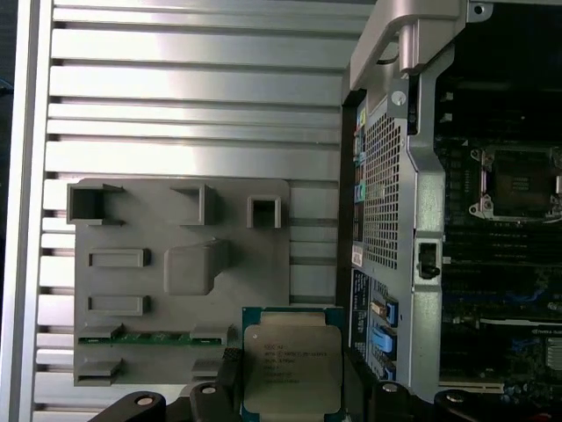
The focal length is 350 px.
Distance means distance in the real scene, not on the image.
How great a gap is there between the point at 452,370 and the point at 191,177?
32.4cm

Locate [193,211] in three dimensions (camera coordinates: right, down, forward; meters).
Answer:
(-0.089, -0.004, 0.353)

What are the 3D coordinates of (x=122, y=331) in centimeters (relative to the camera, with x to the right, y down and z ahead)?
(-16.1, 11.7, 34.9)

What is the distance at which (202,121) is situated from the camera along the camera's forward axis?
1.184 ft

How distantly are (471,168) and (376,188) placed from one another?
0.139 meters

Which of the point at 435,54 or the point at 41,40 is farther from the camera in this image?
the point at 41,40

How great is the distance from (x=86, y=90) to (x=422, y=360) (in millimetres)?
392

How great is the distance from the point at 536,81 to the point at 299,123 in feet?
0.743

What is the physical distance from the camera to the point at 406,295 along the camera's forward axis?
0.201 meters

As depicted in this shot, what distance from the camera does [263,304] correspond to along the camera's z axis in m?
0.353

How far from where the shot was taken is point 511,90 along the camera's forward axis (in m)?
0.345

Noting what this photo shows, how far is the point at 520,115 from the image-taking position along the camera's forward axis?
1.130 ft

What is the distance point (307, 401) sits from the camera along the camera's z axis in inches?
5.64

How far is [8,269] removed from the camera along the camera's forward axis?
1.166ft

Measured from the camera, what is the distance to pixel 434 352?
190mm

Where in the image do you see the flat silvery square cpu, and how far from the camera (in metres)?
(291, 368), 0.144 metres

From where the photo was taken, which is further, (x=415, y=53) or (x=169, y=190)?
(x=169, y=190)

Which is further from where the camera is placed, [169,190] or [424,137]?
[169,190]
